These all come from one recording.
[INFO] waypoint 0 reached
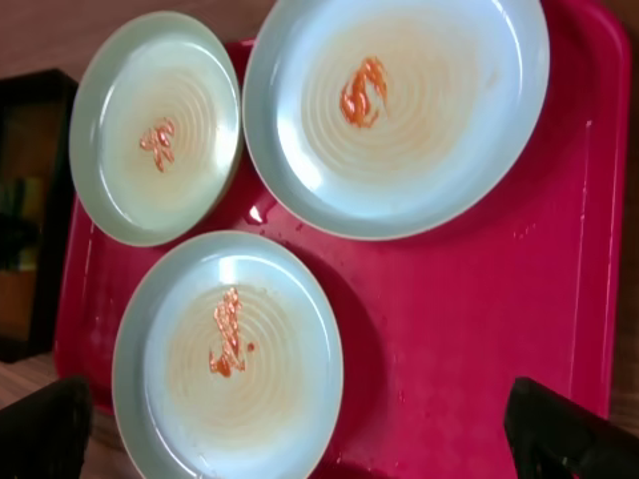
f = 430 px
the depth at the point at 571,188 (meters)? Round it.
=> Approximately 0.24 m.
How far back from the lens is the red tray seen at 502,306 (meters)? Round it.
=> 0.24 m from the camera.
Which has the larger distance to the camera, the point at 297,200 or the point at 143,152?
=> The farther one is the point at 143,152.
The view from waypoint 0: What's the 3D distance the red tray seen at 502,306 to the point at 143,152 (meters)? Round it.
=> Close to 0.30 m.
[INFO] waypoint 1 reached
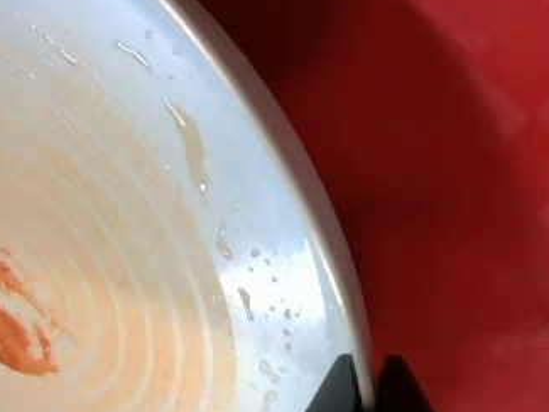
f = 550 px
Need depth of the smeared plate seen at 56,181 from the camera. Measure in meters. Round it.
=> The camera is 0.11 m from the smeared plate seen at 56,181.
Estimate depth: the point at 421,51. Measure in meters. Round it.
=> About 0.08 m.
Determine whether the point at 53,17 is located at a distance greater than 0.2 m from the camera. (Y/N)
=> N
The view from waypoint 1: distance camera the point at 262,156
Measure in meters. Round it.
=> I'd say 0.09 m.
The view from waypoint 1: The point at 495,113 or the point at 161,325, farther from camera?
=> The point at 161,325.
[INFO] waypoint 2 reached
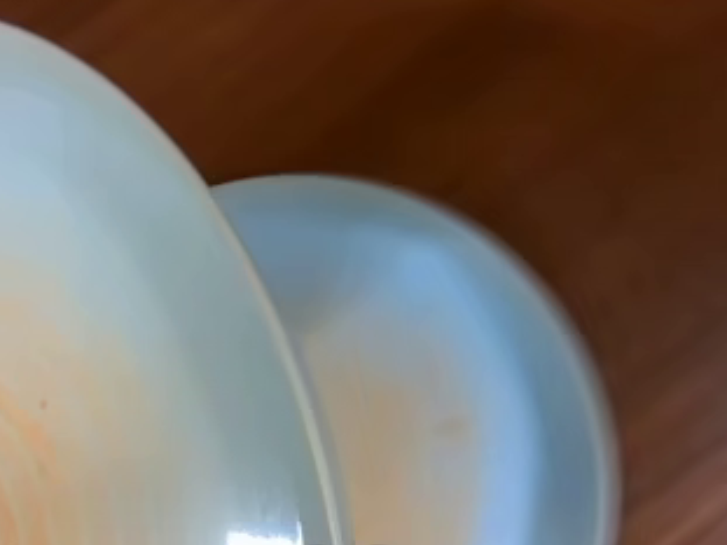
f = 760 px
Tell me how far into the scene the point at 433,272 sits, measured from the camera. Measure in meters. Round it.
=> Roughly 0.25 m.
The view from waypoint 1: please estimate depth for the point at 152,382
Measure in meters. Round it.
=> About 0.12 m.
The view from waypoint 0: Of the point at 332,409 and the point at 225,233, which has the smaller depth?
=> The point at 332,409, I think.
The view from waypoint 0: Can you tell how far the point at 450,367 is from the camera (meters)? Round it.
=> It's roughly 0.25 m from the lens.
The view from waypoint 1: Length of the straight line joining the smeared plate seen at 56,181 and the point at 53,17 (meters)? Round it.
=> Somewhere around 0.03 m.
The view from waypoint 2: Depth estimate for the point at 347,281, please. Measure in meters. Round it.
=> 0.25 m from the camera.
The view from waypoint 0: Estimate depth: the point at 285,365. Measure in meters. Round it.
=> About 0.29 m from the camera.
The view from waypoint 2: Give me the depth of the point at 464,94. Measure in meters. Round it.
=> It's 0.26 m away.
